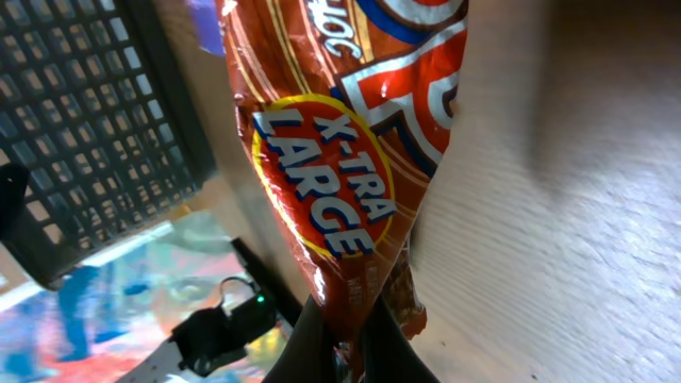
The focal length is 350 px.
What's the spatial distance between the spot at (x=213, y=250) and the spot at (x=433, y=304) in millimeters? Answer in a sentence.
Going straight from the spot at (x=213, y=250) to the spot at (x=433, y=304) covers 1022 millimeters.

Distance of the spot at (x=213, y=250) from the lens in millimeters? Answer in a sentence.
The spot at (x=213, y=250) appears at a camera distance of 1108 millimeters.

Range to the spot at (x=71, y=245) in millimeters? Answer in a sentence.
The distance from the camera to the spot at (x=71, y=245) is 478 millimeters.

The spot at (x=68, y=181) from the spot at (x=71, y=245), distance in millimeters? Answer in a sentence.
As the crow flies, the spot at (x=68, y=181) to the spot at (x=71, y=245) is 93 millimeters.

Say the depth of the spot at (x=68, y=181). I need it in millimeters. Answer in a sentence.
In camera coordinates, the spot at (x=68, y=181) has a depth of 455 millimeters.

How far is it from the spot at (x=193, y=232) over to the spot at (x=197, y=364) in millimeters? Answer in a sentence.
Measured point to point, the spot at (x=193, y=232) and the spot at (x=197, y=364) are 655 millimeters apart.

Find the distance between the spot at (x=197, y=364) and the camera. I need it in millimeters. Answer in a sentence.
The z-distance from the camera to the spot at (x=197, y=364) is 497 millimeters.

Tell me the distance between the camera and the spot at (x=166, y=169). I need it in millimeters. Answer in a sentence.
The spot at (x=166, y=169) has a depth from the camera of 528 millimeters.

